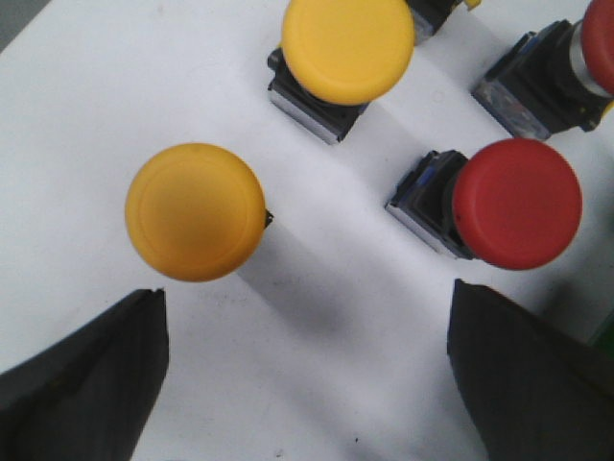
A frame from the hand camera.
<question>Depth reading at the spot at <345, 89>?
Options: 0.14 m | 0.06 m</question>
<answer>0.14 m</answer>
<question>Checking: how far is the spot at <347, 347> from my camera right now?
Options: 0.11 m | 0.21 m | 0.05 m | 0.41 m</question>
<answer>0.21 m</answer>
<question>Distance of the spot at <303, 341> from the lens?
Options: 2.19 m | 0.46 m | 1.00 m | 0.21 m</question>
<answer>0.21 m</answer>
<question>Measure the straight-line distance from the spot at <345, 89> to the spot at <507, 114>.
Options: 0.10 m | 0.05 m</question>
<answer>0.10 m</answer>
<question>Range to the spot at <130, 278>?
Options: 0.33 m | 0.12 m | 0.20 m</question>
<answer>0.20 m</answer>
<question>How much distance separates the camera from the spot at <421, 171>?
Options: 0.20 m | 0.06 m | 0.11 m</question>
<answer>0.20 m</answer>
